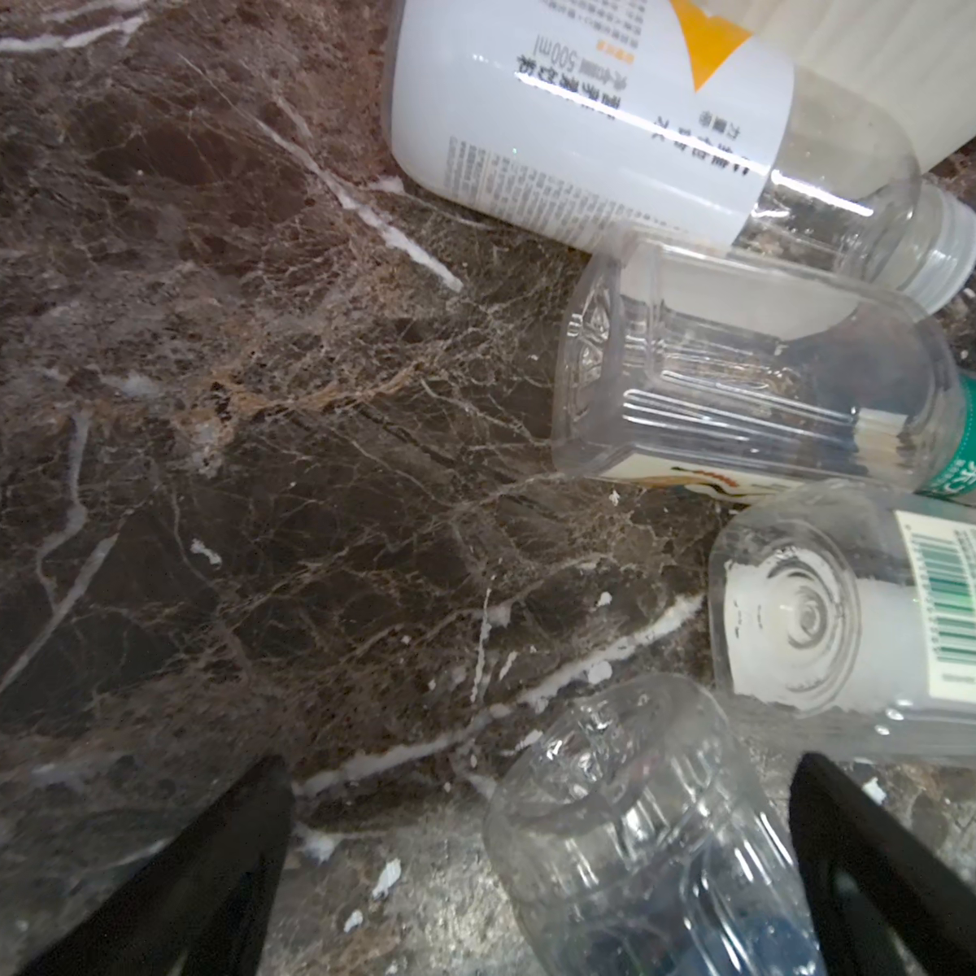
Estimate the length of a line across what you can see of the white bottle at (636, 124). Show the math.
True size ≈ 15.5 cm
Opposite edges: (387, 80), (919, 175)
Size in the image = √((919 − 387)² + (175 − 80)²) = 540 px
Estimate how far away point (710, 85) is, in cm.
14.1
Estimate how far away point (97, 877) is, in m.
0.13
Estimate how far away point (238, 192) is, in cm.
17.7
